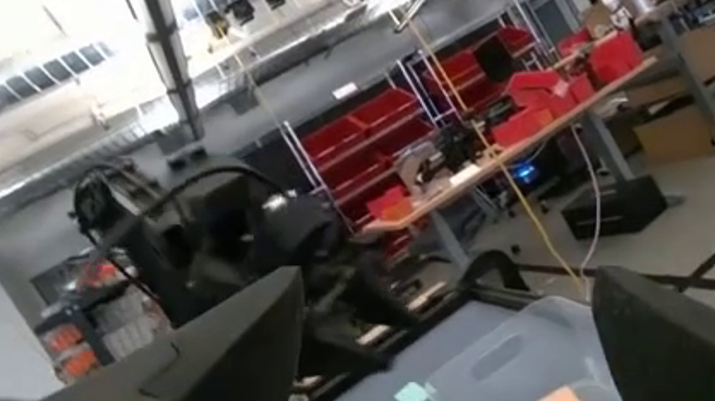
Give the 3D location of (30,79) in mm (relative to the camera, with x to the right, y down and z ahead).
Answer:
(-2012, -746, 3521)

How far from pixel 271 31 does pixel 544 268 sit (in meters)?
2.839

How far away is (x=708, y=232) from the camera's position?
242.3 centimetres

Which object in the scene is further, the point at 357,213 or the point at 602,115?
the point at 357,213

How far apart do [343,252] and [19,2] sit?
140.21 inches

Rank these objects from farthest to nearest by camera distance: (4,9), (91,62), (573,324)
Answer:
(91,62) > (4,9) > (573,324)

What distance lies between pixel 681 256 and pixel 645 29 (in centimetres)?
143.6

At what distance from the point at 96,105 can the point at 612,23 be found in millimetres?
3536

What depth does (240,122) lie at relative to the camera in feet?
14.938

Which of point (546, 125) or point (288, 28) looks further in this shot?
point (288, 28)

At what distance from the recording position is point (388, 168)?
4.479 m

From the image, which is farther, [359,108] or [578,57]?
[359,108]

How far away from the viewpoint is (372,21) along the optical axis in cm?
467.6

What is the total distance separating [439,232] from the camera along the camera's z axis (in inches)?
115.32

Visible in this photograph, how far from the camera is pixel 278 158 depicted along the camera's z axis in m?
4.501

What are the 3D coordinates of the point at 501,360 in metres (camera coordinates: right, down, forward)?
(0.126, 0.139, 0.475)

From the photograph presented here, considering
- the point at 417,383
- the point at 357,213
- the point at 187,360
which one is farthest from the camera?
the point at 357,213

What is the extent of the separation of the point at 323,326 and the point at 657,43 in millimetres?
3370

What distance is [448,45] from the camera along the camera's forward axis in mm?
4636

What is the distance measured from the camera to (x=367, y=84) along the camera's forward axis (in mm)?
4646

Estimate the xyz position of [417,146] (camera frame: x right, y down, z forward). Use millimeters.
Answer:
(322, -286, 2927)

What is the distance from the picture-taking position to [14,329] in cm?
428.0

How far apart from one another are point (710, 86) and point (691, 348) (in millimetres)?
3715
